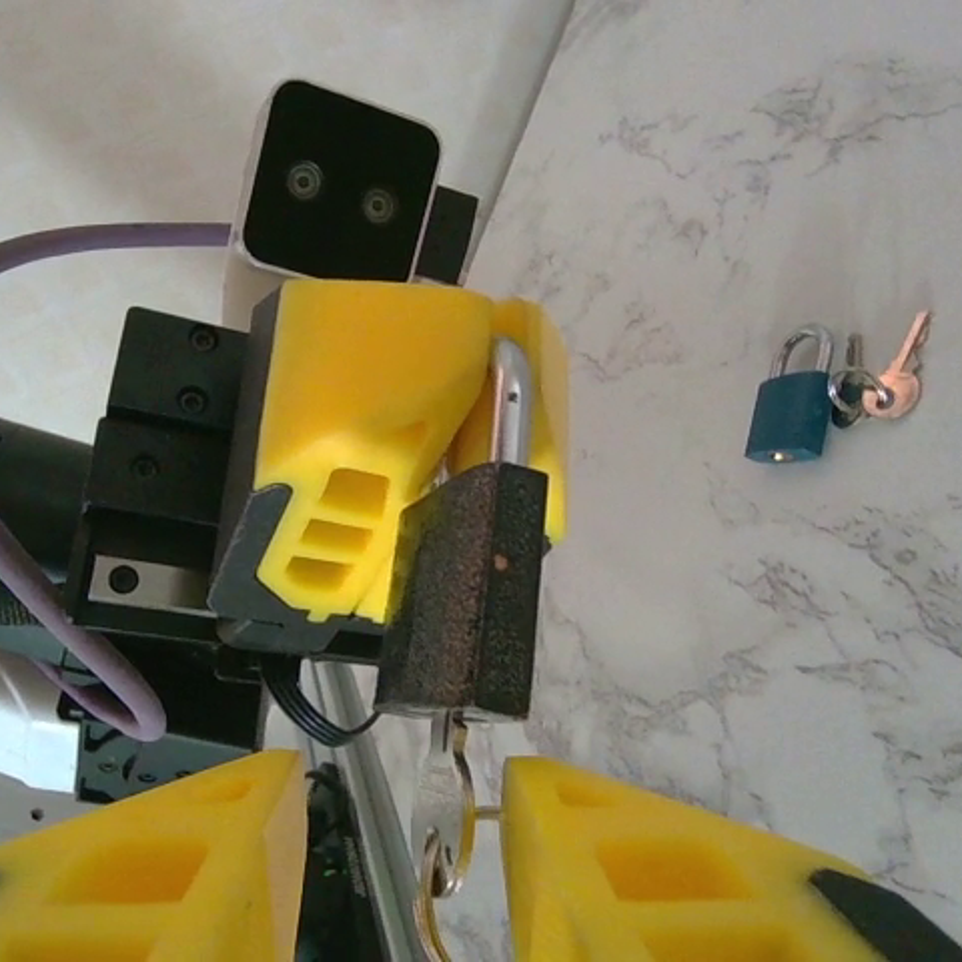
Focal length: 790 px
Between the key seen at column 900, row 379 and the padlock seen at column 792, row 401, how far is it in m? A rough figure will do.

Around 0.03 m, point to point.

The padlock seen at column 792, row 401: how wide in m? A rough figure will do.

I'd put it at 0.02 m.

